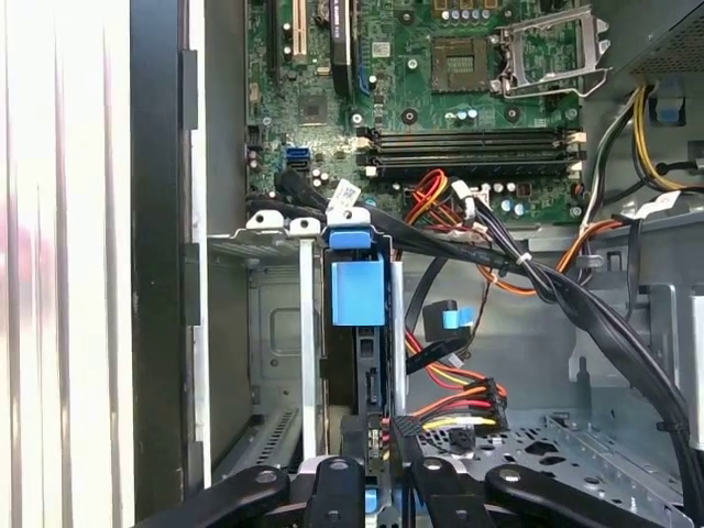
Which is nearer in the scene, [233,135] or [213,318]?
[213,318]

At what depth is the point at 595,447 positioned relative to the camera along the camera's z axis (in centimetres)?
28.3

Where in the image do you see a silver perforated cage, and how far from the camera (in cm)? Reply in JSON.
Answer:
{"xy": [279, 437], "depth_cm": 26.2}

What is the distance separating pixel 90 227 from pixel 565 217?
364mm

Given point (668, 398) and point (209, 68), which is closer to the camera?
point (668, 398)

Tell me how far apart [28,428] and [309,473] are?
339 millimetres

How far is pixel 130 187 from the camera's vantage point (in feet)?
0.537

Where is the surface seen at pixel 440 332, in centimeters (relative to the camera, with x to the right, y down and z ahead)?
(3.4, 2.4, 16.1)

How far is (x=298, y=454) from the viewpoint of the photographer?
242mm

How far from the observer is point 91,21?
34.7cm

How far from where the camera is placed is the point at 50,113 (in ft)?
1.135

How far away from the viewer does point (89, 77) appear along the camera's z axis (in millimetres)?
346

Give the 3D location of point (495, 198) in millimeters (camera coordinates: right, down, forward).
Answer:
(106, -51, 316)

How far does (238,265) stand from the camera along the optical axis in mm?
305

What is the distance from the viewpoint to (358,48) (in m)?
0.290

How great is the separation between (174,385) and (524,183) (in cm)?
26.2

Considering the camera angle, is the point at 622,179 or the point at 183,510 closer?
the point at 183,510

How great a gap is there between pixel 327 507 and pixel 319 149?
0.266 meters
